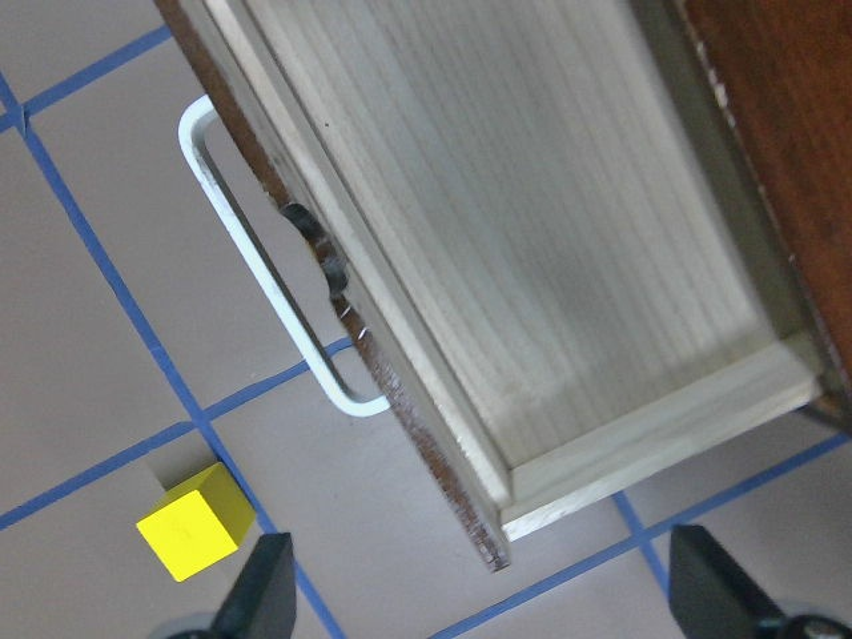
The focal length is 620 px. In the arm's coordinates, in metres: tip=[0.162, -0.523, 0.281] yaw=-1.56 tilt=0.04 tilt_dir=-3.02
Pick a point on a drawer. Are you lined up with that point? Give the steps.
Drawer: pixel (534, 268)
Going straight down, the gripper lands at: (454, 399)
Error right in the picture ≈ 0.041 m
Error up in the picture ≈ 0.062 m
Picture right, in the arm's axes = (cos(yaw), sin(yaw)) = (cos(-1.56), sin(-1.56)) = (0.011, -1.000)
Picture up, in the arm's axes = (-sin(yaw), cos(yaw)) = (1.000, 0.011)
Move = error right · picture right + error up · picture up = 0.041 · (0.011, -1.000) + 0.062 · (1.000, 0.011) = (0.062, -0.040) m
Goal = tip + move = (0.162, -0.523) + (0.062, -0.040) = (0.224, -0.563) m
Length of the move = √(0.062² + (-0.040)²) = 0.074 m
Lined up (within 0.02 m)? 0.074 ≥ 0.02, so no
